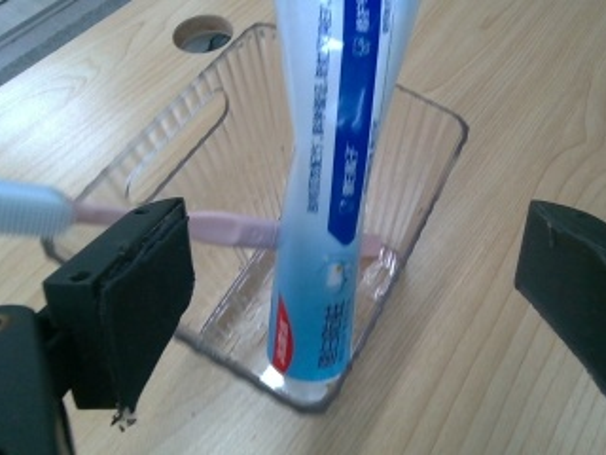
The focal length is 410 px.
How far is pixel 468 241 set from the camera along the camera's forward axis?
23.3 cm

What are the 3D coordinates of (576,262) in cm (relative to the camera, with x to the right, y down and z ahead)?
(5.3, 0.7, 7.6)

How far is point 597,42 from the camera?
0.308m

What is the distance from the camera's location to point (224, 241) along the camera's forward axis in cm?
15.2

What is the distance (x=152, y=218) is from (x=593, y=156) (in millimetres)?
281

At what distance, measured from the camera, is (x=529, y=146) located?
263mm

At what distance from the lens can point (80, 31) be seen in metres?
1.306

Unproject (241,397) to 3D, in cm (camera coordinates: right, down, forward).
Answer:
(-3.0, 8.2, 20.2)

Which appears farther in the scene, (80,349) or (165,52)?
(165,52)

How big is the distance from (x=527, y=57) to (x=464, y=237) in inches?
6.78

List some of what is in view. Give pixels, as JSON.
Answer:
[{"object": "clear plastic container", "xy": [421, 188]}, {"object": "pink toothbrush", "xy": [116, 218]}]

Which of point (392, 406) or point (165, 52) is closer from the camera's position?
point (392, 406)

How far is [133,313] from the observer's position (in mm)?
75

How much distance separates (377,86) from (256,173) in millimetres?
120

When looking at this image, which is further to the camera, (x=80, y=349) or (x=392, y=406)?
(x=392, y=406)

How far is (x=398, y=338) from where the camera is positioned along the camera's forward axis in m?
0.209

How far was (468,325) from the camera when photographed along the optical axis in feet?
0.688

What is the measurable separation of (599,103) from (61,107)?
38.6cm
